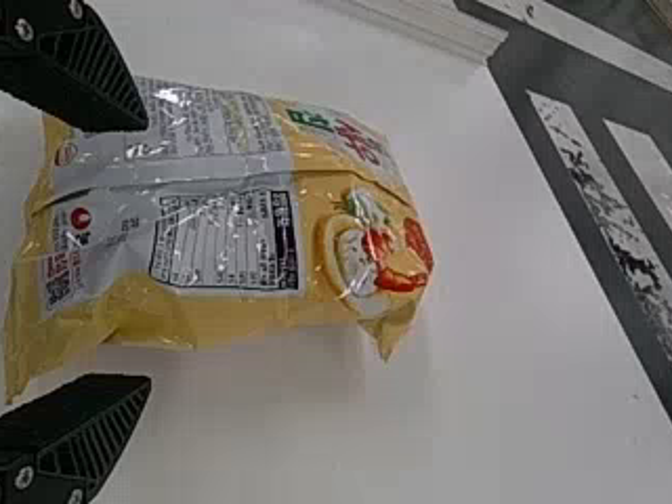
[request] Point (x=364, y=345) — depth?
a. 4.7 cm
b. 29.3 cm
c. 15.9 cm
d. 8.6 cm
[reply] b
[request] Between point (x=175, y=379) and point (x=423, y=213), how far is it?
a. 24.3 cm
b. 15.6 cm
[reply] a
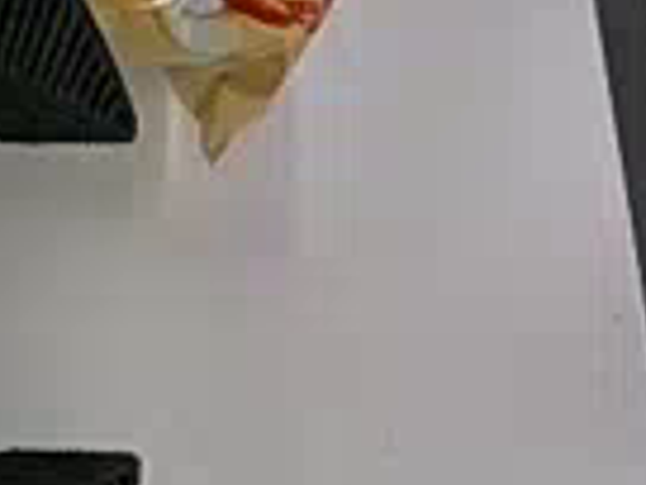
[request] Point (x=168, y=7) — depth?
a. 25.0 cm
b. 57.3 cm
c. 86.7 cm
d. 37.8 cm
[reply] a
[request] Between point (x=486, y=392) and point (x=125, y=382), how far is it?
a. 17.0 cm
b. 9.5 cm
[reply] a
